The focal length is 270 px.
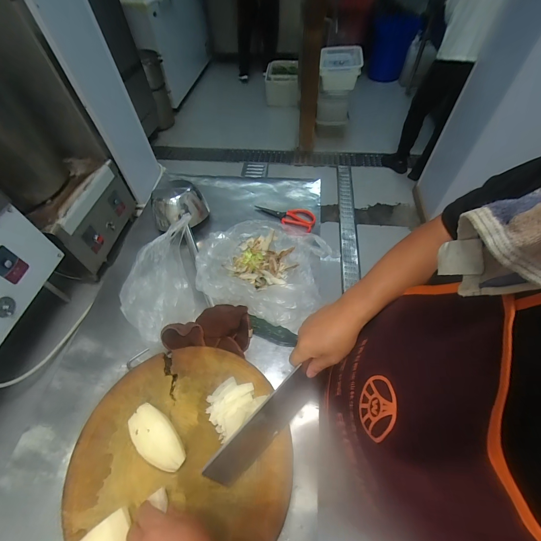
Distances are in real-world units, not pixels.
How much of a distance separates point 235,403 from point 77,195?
1627mm

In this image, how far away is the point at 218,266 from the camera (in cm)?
69.8

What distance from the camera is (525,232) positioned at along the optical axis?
18.5 cm

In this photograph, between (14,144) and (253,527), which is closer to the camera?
(253,527)

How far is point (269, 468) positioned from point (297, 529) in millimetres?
134

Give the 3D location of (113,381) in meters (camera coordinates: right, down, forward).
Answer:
(-0.346, 0.245, 0.605)

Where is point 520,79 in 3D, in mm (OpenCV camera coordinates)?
(1038, -793, 1136)

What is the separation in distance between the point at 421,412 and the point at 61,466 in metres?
0.643

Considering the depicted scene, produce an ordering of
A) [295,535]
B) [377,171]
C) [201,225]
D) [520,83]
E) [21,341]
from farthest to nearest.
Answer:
[377,171], [21,341], [520,83], [201,225], [295,535]

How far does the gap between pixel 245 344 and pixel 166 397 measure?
0.644 feet

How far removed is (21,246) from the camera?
1179mm

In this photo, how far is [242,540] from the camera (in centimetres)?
39.0

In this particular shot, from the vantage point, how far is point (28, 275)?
4.028 feet

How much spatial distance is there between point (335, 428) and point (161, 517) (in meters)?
0.270

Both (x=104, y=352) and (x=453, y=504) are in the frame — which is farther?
(x=104, y=352)

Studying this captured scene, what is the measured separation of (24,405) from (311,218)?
170.0cm

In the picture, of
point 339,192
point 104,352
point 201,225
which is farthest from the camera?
point 339,192

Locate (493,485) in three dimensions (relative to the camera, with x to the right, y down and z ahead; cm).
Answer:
(14.5, 14.0, 17.8)

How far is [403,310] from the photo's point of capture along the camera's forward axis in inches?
13.01

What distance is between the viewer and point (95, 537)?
1.215ft

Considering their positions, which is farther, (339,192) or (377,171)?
(377,171)

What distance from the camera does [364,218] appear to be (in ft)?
6.691

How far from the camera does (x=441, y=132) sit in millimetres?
1822
